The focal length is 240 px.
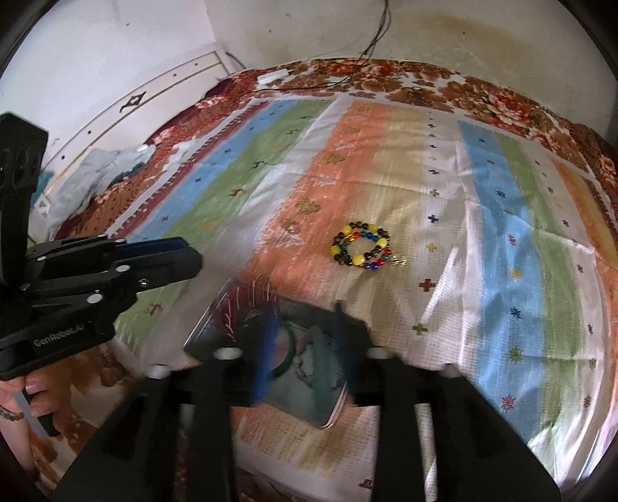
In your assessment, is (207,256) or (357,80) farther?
(357,80)

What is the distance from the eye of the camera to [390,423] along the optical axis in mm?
51

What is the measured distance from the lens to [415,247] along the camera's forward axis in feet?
0.940

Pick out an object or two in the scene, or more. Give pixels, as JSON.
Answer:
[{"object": "white headboard", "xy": [116, 112]}, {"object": "metal tray", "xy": [209, 328]}, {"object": "blurred red bead bracelet", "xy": [240, 305]}, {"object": "green bangle", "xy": [288, 357]}, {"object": "multicoloured bead bracelet", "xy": [361, 249]}, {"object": "small ring", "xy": [292, 228]}]

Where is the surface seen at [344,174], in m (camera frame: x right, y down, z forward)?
(0.064, -0.139, 0.399)

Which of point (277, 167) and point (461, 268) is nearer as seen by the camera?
point (461, 268)

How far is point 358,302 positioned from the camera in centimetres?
25.8

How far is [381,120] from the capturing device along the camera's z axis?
0.511m

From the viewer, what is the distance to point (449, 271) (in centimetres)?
25.7

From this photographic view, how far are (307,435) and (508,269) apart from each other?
320mm

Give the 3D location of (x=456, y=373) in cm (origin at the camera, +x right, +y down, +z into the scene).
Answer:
(5.4, 4.4, 6.5)

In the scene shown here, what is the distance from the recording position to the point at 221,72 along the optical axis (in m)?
0.933

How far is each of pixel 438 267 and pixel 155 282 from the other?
0.288 meters

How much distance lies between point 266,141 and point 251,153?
5.6 centimetres

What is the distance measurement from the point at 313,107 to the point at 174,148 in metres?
0.451

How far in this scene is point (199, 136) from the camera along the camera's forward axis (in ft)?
2.041

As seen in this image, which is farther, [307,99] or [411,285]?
[307,99]

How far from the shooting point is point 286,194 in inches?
15.19
